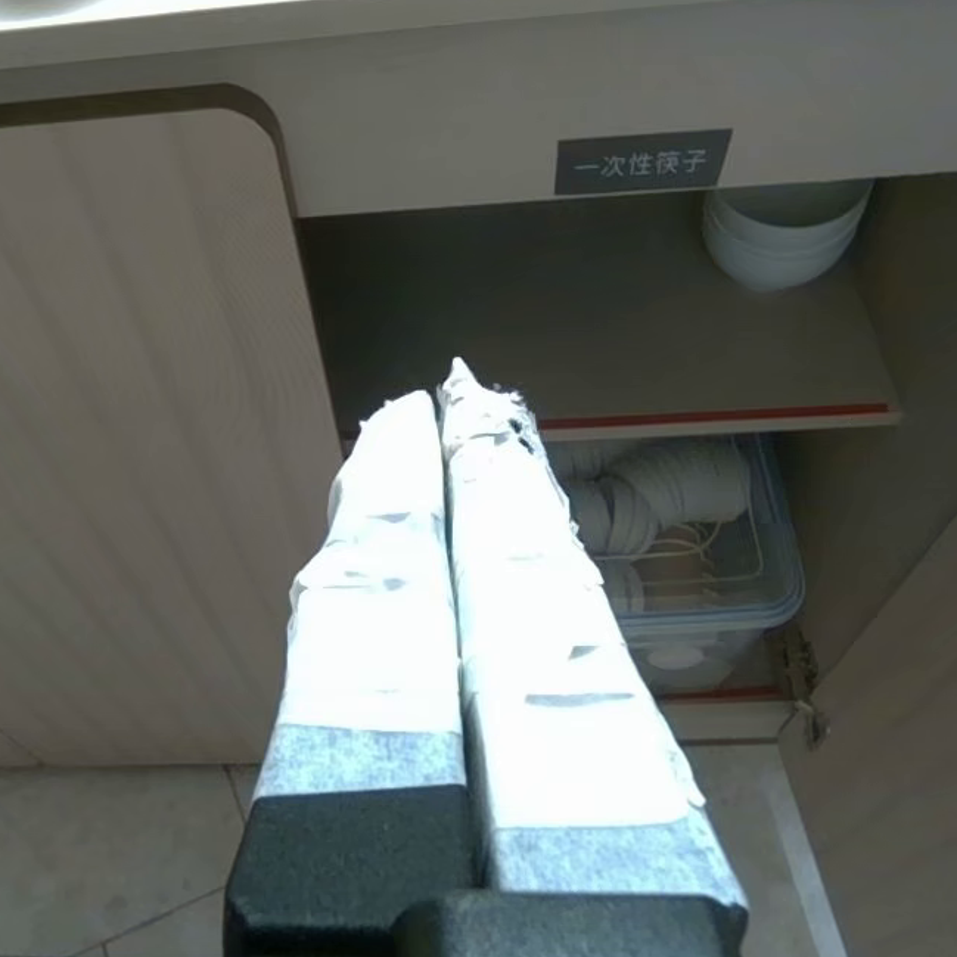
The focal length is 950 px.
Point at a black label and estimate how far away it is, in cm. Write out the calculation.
Pixel: (662, 159)
Opposite edges: (556, 167), (724, 157)
Apparent size = sqrt((724 - 556)^2 + (167 - 157)^2) = 168 px
Actual size ≈ 6.7 cm
Distance from the camera = focal length * actual size / apparent size = 950 * 6.7 / 168 = 37.9 cm
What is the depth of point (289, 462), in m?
0.535
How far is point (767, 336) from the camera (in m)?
0.745
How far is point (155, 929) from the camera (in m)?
1.008
